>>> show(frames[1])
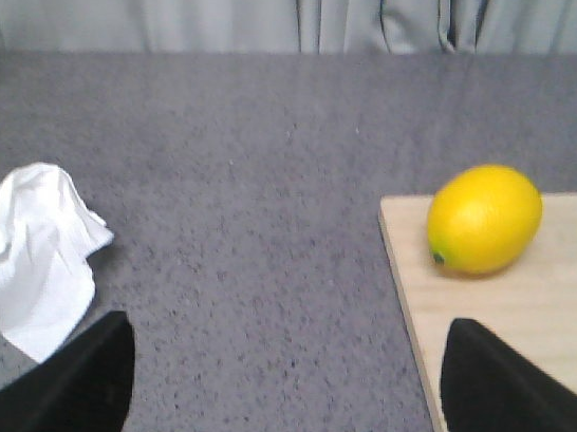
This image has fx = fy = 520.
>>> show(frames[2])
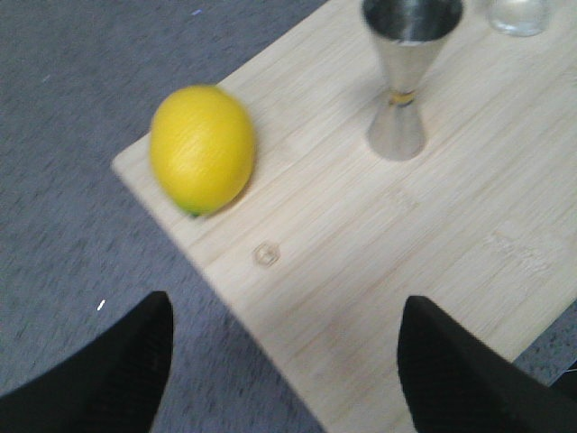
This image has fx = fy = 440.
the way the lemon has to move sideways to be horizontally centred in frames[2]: right.
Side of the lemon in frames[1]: right.
